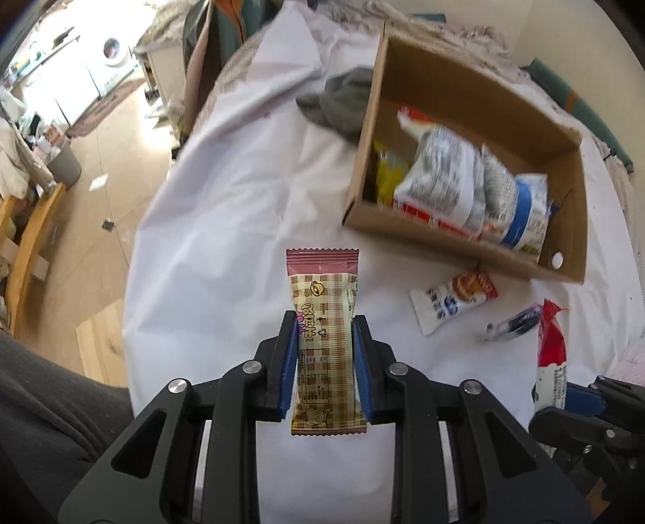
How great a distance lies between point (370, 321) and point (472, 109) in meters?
0.27

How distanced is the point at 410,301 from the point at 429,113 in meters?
0.23

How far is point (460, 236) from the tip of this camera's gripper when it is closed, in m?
0.11

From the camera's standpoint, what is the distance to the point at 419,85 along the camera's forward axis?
0.701 ft

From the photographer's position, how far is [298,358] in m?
0.11

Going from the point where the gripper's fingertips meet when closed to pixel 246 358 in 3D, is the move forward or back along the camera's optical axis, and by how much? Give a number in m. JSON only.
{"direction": "forward", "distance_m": 0.050}

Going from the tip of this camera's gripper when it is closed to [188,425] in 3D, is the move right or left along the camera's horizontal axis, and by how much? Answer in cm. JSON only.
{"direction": "left", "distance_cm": 4.1}

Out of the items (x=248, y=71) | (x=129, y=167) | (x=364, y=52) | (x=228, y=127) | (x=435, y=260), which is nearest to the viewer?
(x=435, y=260)

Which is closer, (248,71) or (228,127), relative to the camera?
(228,127)

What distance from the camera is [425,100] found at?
0.23 m

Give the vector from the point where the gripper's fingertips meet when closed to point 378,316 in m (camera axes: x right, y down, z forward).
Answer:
(0.047, 0.015, 0.075)

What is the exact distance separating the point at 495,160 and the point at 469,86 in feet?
0.30

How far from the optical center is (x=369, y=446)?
151mm

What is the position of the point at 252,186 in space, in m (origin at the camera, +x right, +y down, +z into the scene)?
(-0.076, -0.078, 0.252)

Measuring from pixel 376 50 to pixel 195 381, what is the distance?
66.3cm

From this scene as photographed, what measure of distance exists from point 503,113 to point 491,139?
60mm

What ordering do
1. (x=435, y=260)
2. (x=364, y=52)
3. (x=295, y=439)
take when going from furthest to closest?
(x=364, y=52) → (x=435, y=260) → (x=295, y=439)

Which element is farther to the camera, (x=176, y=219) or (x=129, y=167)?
(x=129, y=167)

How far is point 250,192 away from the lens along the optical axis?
0.25 metres

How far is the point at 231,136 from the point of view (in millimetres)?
274

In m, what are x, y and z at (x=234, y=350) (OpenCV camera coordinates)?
(-0.072, 0.074, 0.181)

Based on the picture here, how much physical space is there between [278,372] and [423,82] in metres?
0.29

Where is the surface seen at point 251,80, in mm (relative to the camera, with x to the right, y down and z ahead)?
(-118, -290, 317)

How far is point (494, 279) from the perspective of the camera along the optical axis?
0.23m

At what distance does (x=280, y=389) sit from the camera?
0.228 ft

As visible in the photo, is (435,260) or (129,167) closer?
(435,260)

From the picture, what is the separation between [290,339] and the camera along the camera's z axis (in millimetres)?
95
